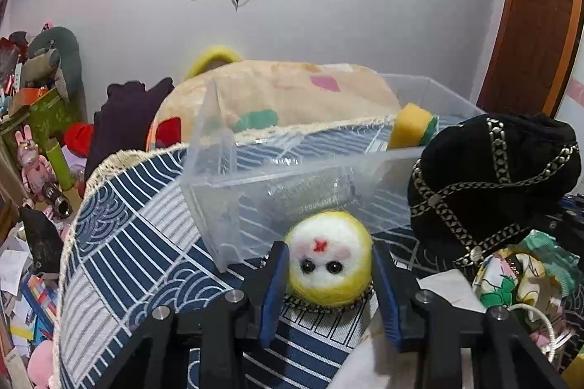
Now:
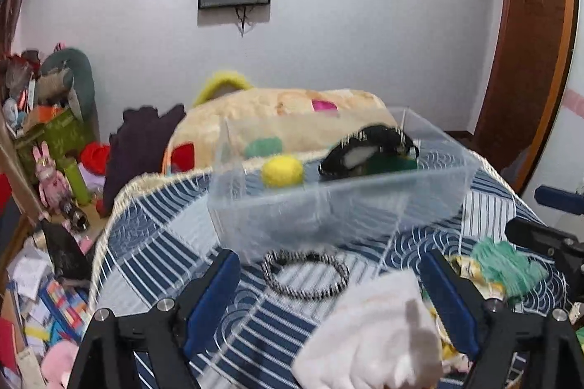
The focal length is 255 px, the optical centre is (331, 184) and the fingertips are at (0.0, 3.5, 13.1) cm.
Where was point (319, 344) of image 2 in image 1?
[358, 381]
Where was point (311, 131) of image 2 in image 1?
[309, 104]
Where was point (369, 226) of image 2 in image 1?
[393, 213]
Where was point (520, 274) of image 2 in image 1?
[569, 271]
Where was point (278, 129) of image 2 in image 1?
[273, 101]
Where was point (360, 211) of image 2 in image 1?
[382, 194]
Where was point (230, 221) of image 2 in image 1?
[214, 206]
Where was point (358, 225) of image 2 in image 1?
[379, 212]
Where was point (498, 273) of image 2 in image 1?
[555, 271]
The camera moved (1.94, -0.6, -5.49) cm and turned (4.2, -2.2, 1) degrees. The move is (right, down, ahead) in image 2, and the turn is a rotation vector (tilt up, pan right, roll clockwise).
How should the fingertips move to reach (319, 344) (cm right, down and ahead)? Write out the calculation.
In image 1: (358, 381)
Lens distortion: too large to triangulate
Estimated depth: about 12.8 cm
Right of the camera: about -0.7 cm
Down from the camera: about 9.4 cm
Offset = (right, down, depth) - fingertips = (-0.7, 9.4, 12.8) - (0.0, 3.5, 13.1) = (-0.7, 5.9, -0.3) cm
Between the fingers? no
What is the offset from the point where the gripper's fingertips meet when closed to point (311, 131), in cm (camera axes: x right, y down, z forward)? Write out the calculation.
In image 1: (309, 104)
Lens distortion: small
Without the rotation = (309, 104) rotated by (-4.2, 2.2, -1) degrees = (318, 125)
Disparity in x = 318 - 311 = 7 px, too small to triangulate
Estimated depth: about 32.5 cm
Right of the camera: about -2.6 cm
Down from the camera: about -6.9 cm
Offset = (right, down, depth) - fingertips = (-2.6, -6.9, 32.5) - (0.0, 3.5, 13.1) = (-2.6, -10.4, 19.4) cm
Between the fingers? no
